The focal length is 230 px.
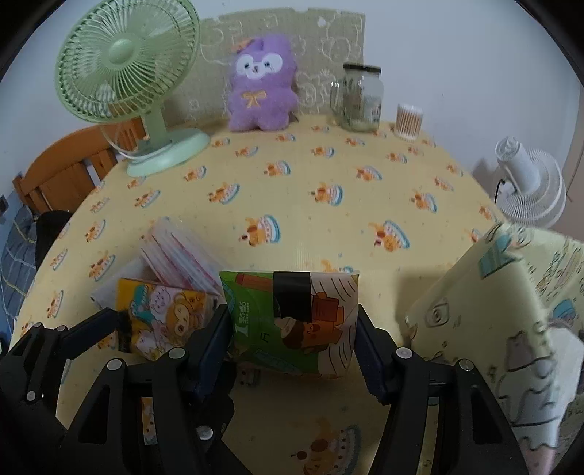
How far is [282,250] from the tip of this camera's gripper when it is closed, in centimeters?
7.0

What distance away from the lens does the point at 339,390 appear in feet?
0.371

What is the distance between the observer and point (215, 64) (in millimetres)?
356

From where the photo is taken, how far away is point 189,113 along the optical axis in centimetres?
44.4

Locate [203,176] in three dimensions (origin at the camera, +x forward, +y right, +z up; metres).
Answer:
(0.279, -0.118, 0.102)

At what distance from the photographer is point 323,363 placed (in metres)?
0.101

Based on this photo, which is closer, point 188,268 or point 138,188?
point 188,268

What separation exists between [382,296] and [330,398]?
0.081 meters

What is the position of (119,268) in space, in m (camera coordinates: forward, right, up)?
(0.179, -0.172, -0.017)

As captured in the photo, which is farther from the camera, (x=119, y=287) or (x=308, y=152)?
(x=308, y=152)

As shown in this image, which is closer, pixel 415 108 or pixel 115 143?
pixel 415 108

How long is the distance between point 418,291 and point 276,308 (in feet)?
0.392

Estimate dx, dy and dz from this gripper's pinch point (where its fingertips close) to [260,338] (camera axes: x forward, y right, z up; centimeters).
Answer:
(-2.9, -1.5, -0.5)

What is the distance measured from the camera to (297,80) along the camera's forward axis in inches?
15.70

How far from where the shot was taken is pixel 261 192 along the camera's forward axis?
0.799 feet

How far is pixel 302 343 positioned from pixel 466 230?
9.05 inches

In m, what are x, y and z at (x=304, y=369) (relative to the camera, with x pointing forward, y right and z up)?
(0.102, 0.007, -0.059)

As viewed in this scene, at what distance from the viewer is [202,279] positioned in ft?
0.453

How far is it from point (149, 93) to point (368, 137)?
0.376m

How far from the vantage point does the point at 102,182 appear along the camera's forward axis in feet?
1.025

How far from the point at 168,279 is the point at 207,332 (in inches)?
2.69

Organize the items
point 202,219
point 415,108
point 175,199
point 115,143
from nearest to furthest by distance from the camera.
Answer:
point 202,219
point 175,199
point 415,108
point 115,143

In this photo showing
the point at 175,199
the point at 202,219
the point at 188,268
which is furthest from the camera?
the point at 175,199

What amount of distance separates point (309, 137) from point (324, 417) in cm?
38.7

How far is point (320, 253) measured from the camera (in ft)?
0.603

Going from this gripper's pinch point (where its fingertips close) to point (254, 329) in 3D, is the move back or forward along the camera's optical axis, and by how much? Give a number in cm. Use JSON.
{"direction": "back", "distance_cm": 2.9}

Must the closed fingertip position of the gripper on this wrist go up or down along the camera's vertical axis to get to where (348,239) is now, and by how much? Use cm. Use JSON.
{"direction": "up", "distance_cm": 4.7}
